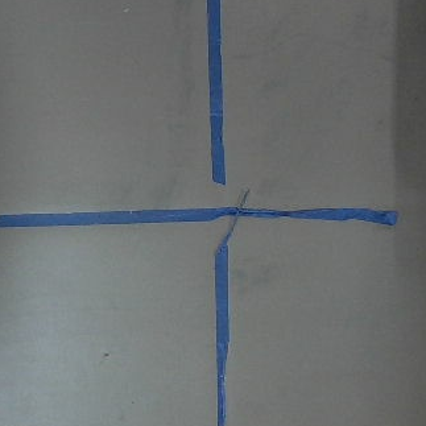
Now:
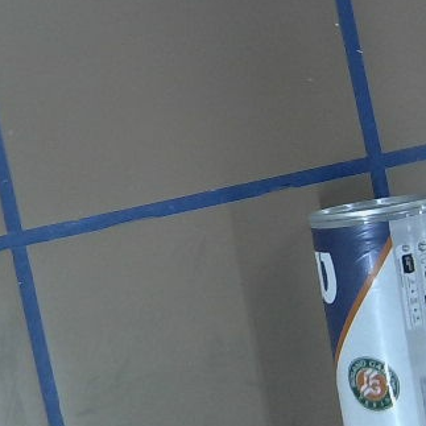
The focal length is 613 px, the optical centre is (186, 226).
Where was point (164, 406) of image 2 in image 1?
[308, 64]
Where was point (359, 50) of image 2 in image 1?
out of view
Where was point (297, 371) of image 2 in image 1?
out of view
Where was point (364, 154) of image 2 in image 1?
out of view
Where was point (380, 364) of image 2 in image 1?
out of view
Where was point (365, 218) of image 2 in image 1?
out of view
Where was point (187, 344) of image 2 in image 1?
[338, 13]
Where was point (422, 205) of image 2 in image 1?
out of view
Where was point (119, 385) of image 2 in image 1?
[273, 38]
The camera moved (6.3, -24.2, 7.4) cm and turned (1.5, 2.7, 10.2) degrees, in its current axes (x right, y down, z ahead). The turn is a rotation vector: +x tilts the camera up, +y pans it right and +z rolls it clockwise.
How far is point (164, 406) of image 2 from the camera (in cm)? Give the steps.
In image 1: (308, 64)
Lens distortion: small
With the camera's turn undone = (308, 64) rotated by (-1.5, -2.7, -10.2) degrees = (249, 66)
Shift in y = 66 − 406 = -340 px
Pixels from centre = 66 − 226 = -160 px
Depth = (focal length × move down − pixels from centre × move ahead) / shift = (613 × (-24.2) − (-160) × 7.4) / (-340) = (-14834.6 − (-1184)) / (-340) = -13650.6 / (-340) = 40.1 cm
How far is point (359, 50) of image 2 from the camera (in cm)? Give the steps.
In image 1: out of view, so can't triangulate
Estimated depth ≈ 39.0 cm
